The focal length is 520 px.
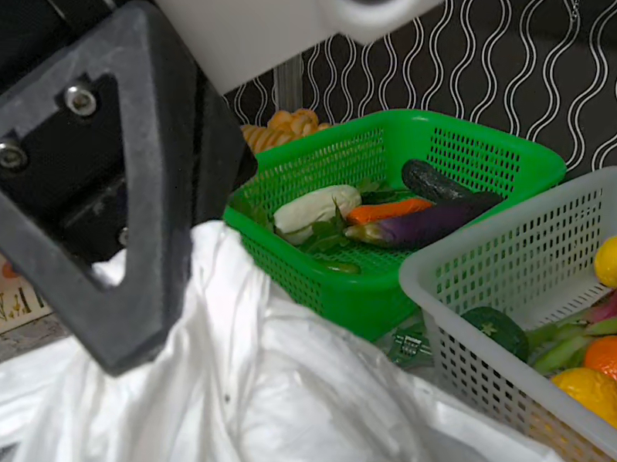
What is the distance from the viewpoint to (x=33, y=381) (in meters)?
0.100

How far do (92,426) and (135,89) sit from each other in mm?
67

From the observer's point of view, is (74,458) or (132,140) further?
(132,140)

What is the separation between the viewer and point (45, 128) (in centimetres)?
12.3

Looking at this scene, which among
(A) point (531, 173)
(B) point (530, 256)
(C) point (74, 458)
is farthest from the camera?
(A) point (531, 173)

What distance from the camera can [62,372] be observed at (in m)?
0.098

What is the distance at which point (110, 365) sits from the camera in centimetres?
9.2

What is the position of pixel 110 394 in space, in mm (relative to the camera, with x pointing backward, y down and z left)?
(-92, 28, 35)

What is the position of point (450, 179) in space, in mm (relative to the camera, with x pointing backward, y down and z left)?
(-697, -64, -190)

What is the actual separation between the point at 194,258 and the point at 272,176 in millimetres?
527

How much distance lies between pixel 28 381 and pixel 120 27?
0.249 ft

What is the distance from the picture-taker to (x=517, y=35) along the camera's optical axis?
621 mm

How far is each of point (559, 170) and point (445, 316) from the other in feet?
1.046

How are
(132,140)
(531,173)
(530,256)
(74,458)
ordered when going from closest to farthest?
(74,458), (132,140), (530,256), (531,173)

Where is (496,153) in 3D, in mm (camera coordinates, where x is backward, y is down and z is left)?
(-658, -90, -237)

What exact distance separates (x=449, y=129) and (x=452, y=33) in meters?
0.114

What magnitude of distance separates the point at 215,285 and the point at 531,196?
1.657ft

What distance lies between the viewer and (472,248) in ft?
1.462

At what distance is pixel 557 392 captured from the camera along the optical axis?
29.6 cm

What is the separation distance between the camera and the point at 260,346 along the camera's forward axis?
96mm

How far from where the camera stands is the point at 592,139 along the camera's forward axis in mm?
585

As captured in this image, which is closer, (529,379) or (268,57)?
(268,57)

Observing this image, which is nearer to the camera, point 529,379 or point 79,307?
point 79,307
